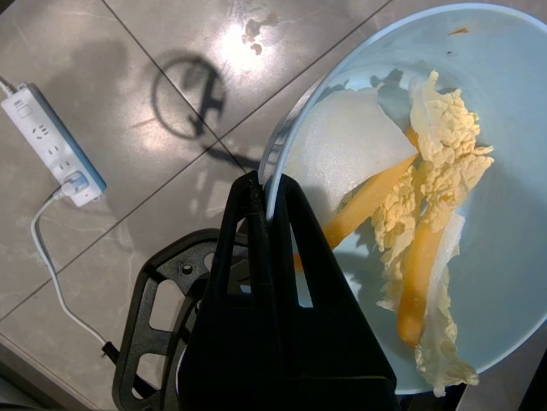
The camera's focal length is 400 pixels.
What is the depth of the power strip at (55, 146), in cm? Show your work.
Real span ≈ 21.6 cm
Edge pixels: (15, 92), (95, 199)
Span in the image = sqrt((95 - 15)^2 + (199 - 92)^2) = 134 px
Distance from the camera = focal length * real span / span in the image = 400 * 21.6 / 134 = 64.5 cm
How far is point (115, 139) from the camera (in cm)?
71.6
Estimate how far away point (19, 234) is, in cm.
76.2
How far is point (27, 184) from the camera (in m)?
0.730
